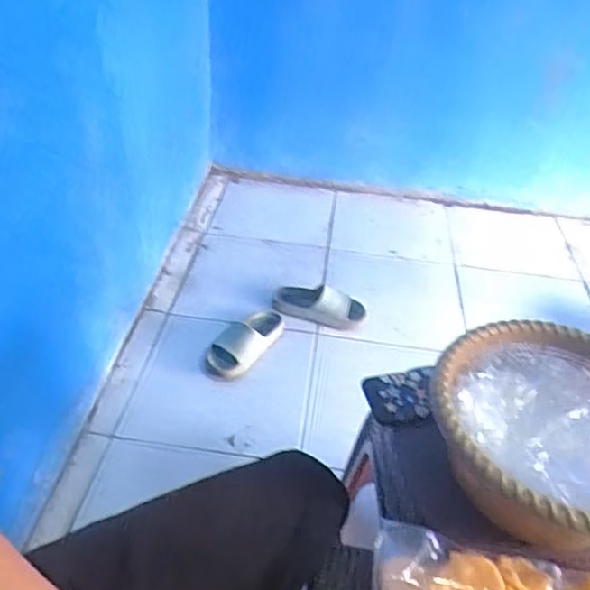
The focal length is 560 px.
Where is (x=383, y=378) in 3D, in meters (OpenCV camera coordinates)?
(0.120, 0.113, 0.761)

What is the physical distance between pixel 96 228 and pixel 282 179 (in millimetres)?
1012

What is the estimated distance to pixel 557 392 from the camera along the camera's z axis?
68.9cm

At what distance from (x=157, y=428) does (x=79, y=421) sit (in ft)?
0.552

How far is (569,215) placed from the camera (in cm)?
216.5

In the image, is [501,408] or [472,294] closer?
[501,408]

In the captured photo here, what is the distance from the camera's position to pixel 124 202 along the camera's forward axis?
1.245 meters

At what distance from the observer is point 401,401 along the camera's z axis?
74.5 centimetres

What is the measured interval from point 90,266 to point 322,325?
63.4 cm

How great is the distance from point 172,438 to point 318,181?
1199 mm

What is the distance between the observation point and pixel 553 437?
642 millimetres

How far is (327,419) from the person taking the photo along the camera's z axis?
1.298m

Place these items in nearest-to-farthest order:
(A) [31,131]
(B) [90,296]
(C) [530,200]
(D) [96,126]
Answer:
1. (A) [31,131]
2. (D) [96,126]
3. (B) [90,296]
4. (C) [530,200]

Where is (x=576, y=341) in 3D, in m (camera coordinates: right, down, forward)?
(0.346, 0.057, 0.694)

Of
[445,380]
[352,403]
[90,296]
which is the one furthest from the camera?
[352,403]

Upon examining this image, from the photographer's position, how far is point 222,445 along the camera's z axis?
4.071ft

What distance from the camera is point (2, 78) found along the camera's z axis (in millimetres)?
746

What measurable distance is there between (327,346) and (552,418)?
0.860 meters

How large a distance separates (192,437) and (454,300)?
3.065ft

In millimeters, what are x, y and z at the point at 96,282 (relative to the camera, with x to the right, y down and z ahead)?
(-431, -26, 1226)

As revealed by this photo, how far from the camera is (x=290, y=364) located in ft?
4.732

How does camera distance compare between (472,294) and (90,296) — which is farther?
(472,294)

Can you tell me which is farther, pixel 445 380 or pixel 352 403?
pixel 352 403
